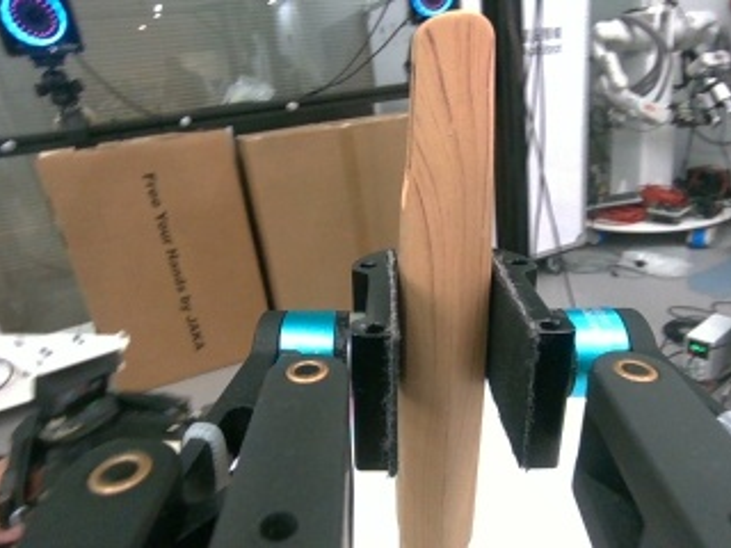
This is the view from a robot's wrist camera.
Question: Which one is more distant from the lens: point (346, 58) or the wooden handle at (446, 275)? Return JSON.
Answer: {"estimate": "point (346, 58)"}

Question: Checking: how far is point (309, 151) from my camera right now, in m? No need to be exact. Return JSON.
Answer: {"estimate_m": 1.9}

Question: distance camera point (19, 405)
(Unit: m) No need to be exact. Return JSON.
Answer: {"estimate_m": 2.0}

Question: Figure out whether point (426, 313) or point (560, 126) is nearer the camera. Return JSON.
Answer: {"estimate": "point (426, 313)"}

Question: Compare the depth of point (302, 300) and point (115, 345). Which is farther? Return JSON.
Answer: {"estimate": "point (302, 300)"}

